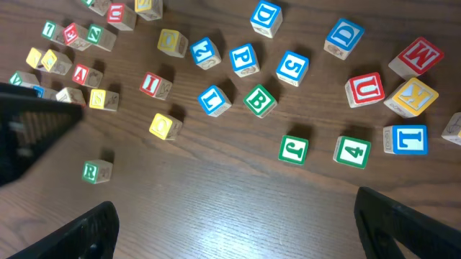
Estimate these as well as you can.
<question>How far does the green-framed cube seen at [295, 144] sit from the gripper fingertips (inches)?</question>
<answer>around 7.7 in</answer>
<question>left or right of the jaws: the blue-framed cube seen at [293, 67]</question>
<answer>right</answer>
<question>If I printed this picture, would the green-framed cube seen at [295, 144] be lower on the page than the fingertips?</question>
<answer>no</answer>
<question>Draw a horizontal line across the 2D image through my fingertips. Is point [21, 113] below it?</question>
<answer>no</answer>
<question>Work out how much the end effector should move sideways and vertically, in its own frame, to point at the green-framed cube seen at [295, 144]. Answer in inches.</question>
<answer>3.1 in to the right and 2.4 in down</answer>
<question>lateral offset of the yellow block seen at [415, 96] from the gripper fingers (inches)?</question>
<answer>7.6 in to the right</answer>
